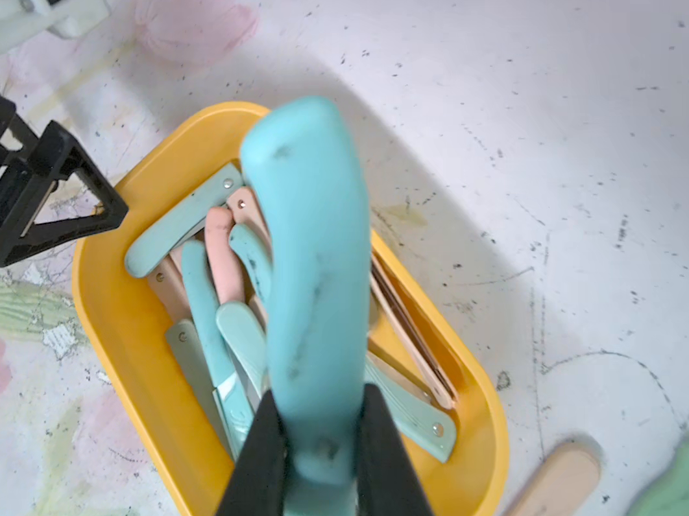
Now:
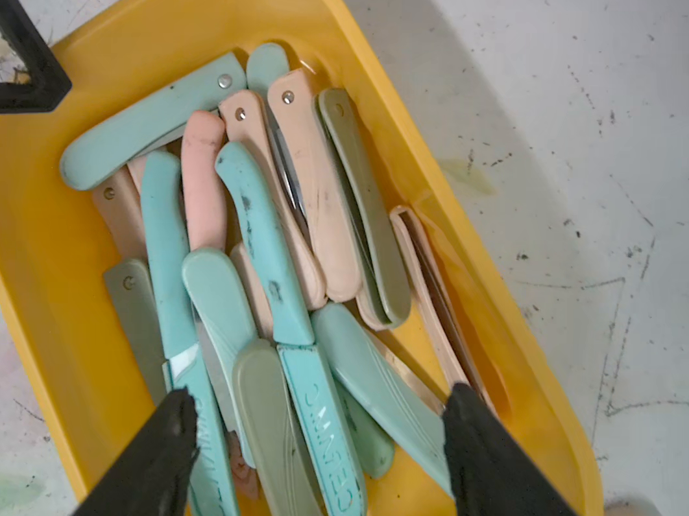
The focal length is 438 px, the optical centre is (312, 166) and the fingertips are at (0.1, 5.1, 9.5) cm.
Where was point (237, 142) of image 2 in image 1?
[241, 224]
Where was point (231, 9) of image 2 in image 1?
[226, 135]
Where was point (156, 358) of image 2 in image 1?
[207, 388]
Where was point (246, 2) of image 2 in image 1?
[235, 130]
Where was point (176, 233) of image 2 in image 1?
[209, 295]
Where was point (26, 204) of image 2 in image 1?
[107, 294]
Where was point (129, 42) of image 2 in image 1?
[161, 173]
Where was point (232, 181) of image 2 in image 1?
[241, 251]
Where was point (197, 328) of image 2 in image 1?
[233, 361]
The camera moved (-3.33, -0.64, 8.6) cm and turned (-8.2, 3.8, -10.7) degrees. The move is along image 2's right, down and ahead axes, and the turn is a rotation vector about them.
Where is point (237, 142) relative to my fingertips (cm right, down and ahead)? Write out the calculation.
Match in image 1: (241, 224)
Lens distortion: small
With the camera's turn undone = (241, 224) rotated by (8.2, -3.8, 10.7) degrees = (208, 145)
Disparity in x = 208 - 237 = -29 px
Pixels from centre = 208 - 312 = -104 px
Depth = (focal length * move right - pixels from centre * move ahead) / disparity = (438 * (-3.33) - (-104) * 8.6) / (-29) = (-1458.54 - (-894.4)) / (-29) = -564.14 / (-29) = 19.5 cm
Right of the camera = (x - centre x) * depth / focal length = (237 - 312) * 19.5 / 438 = -3.3 cm
Down from the camera = (y - centre y) * depth / focal length = (142 - 166) * 19.5 / 438 = -1.1 cm
Offset = (right, down, depth) - fingertips = (-3.3, -1.1, 19.5) - (0.1, 5.1, 9.5) = (-3.4, -6.2, 10.0) cm
Is that point where the fingertips would close? no
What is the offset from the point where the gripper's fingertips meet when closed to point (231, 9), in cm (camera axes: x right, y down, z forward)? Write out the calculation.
Match in image 1: (226, 135)
Lens distortion: small, but non-square pixels can throw off triangulation
Depth: about 19.2 cm
Right of the camera: about -3.5 cm
Down from the camera: about -6.4 cm
Offset = (right, down, depth) - fingertips = (-3.5, -6.4, 19.2) - (0.1, 5.1, 9.5) = (-3.6, -11.5, 9.7) cm
Is that point where the fingertips would close? no
